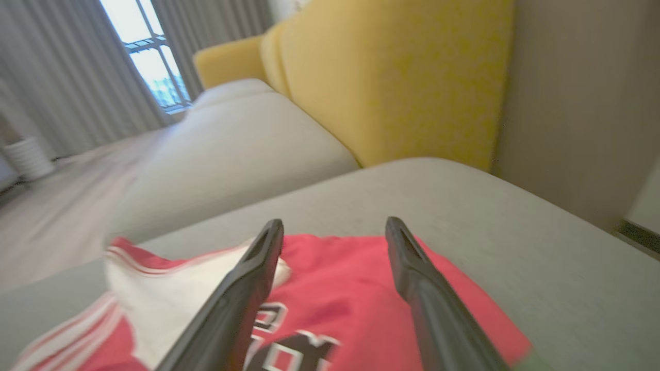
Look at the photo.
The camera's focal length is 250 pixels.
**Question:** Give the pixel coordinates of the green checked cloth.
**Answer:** not in frame

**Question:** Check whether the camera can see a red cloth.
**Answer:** yep

